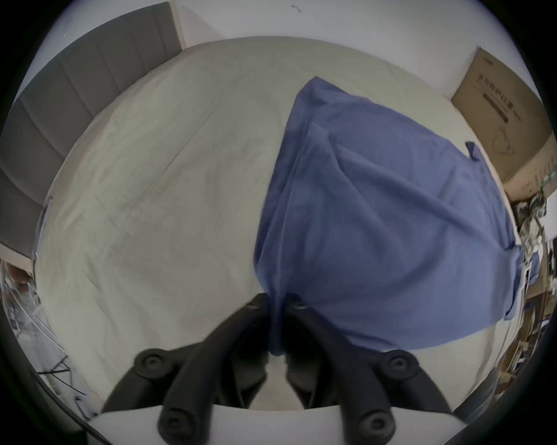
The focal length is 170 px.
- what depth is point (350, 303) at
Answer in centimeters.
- Estimated at 11.6 centimeters.
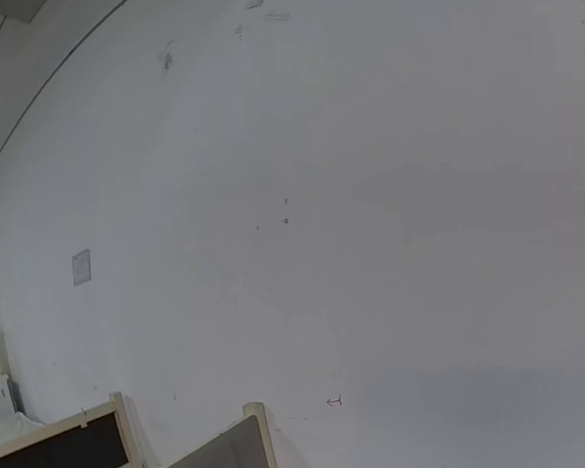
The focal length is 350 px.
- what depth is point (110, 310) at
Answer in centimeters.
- Estimated at 154.0 centimeters.
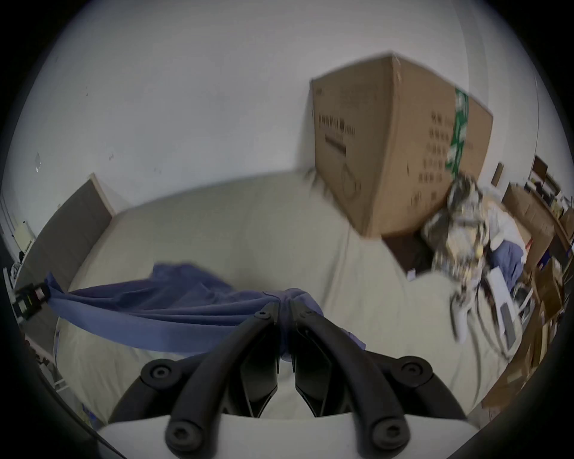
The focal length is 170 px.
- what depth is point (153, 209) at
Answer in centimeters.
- Estimated at 73.3 centimeters.
